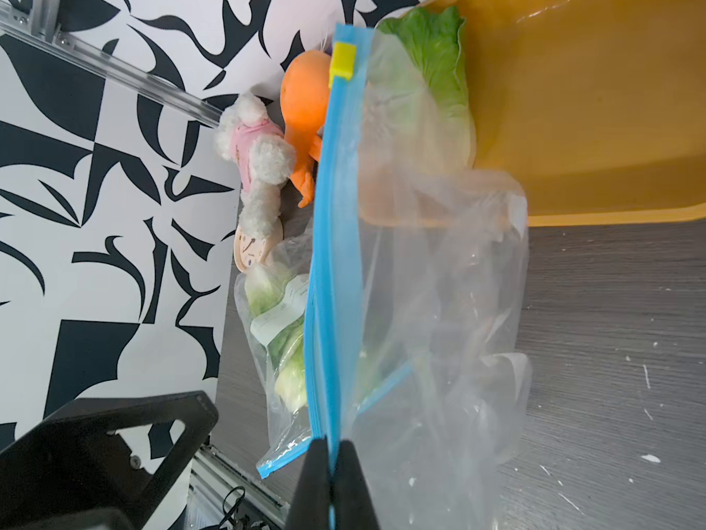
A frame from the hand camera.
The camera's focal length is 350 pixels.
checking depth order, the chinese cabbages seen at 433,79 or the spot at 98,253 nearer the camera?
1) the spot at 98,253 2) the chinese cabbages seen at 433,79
2) the chinese cabbages seen at 433,79
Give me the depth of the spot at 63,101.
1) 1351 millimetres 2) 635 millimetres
2) 635 millimetres
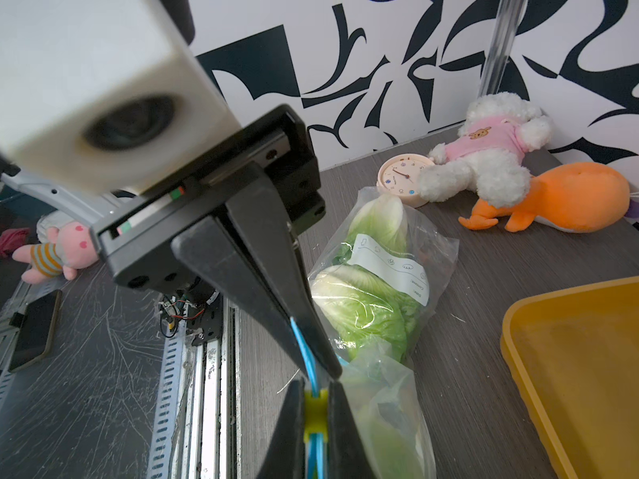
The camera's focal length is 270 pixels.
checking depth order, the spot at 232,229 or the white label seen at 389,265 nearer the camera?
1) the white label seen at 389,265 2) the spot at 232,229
2) the spot at 232,229
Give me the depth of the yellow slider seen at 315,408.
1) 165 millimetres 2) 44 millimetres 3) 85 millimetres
3) 85 millimetres
